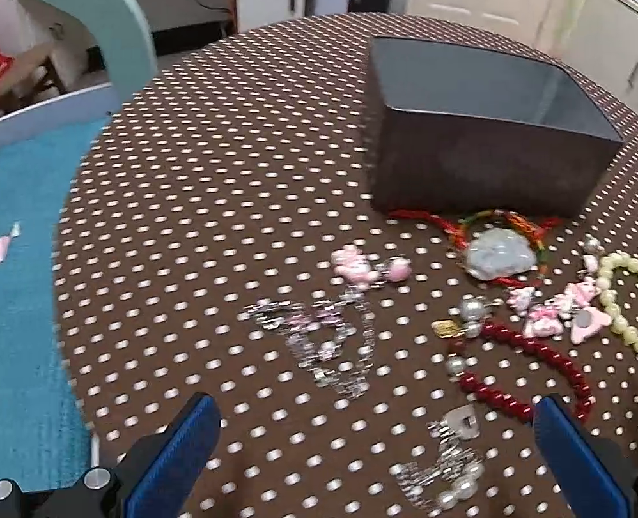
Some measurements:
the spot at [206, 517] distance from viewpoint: 127 millimetres
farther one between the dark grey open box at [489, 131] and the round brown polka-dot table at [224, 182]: The round brown polka-dot table
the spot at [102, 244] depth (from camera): 206 millimetres
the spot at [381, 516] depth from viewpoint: 127 millimetres
